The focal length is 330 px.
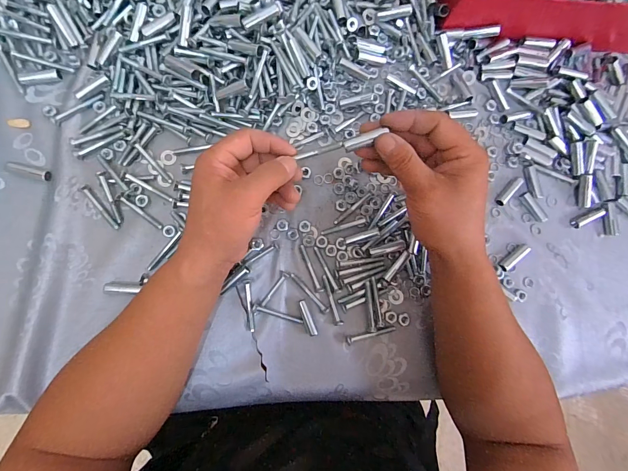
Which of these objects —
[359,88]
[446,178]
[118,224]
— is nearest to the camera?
[446,178]

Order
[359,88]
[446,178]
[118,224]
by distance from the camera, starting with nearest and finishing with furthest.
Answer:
1. [446,178]
2. [118,224]
3. [359,88]

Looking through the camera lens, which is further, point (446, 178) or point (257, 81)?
point (257, 81)

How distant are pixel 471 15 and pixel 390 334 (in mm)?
374

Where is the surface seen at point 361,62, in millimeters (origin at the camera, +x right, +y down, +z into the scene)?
(56, -202, 384)

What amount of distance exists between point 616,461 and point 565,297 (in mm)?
1380

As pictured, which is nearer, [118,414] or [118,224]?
[118,414]

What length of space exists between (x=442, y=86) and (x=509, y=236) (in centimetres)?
19.7

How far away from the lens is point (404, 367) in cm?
36.7

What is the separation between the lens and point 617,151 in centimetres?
40.5

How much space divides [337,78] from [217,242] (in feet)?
0.801

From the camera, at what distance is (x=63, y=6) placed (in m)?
0.345

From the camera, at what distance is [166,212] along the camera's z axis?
0.354m

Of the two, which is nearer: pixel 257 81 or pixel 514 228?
pixel 257 81

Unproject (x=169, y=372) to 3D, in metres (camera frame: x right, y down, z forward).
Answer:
(-0.126, 0.120, 0.287)

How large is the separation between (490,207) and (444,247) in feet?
0.511

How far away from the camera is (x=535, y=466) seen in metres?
0.280

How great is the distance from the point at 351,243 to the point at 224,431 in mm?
297

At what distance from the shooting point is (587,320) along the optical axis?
392mm

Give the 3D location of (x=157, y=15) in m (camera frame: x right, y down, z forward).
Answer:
(-0.169, -0.239, 0.355)

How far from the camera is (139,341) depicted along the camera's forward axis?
10.56 inches

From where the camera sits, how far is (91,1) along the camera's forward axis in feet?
1.180

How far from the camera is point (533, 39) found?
0.391 m
